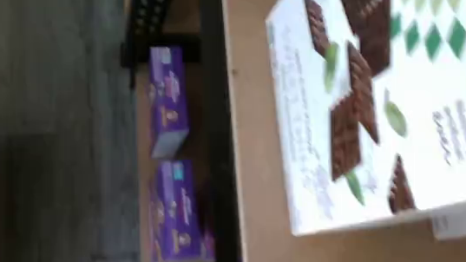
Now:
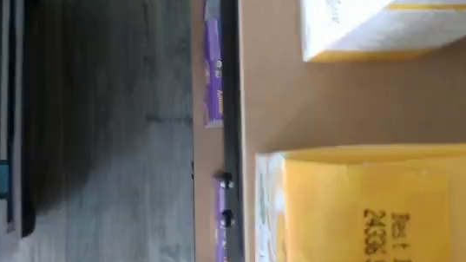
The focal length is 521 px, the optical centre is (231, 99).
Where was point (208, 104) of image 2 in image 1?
[161, 242]
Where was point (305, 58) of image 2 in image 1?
[295, 233]
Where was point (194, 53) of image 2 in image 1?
[142, 190]
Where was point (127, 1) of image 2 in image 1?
[74, 141]
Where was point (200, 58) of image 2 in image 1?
[148, 195]
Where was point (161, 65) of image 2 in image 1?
[107, 203]
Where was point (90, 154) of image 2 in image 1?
out of view
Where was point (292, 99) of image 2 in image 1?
out of view
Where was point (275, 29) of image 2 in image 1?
[270, 211]
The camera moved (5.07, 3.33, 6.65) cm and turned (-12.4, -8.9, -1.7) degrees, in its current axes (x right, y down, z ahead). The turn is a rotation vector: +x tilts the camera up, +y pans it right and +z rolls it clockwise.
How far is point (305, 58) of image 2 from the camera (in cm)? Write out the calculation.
Same point in image 1: (295, 233)
Lens distortion: small
Corrected for the turn = (295, 233) rotated by (12.4, 8.9, 1.7) degrees = (374, 123)
Shift in x = 374 - 305 = 69 px
Pixels from centre = 374 - 231 = 143 px
Depth = (focal length * move right - pixels from centre * move ahead) / shift = (521 * 5.07 - 143 * 6.65) / 69 = (2641.47 - 950.95) / 69 = 1690.52 / 69 = 24.5 cm
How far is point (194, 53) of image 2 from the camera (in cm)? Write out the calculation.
Same point in image 1: (142, 190)
Lens distortion: small
Corrected for the turn = (142, 190) rotated by (12.4, 8.9, 1.7) degrees = (224, 74)
Shift in x = 224 - 194 = 30 px
Pixels from centre = 224 - 231 = -7 px
Depth = (focal length * move right - pixels from centre * move ahead) / shift = (521 * 5.07 - (-7) * 6.65) / 30 = (2641.47 - (-46.55)) / 30 = 2688.02 / 30 = 89.6 cm
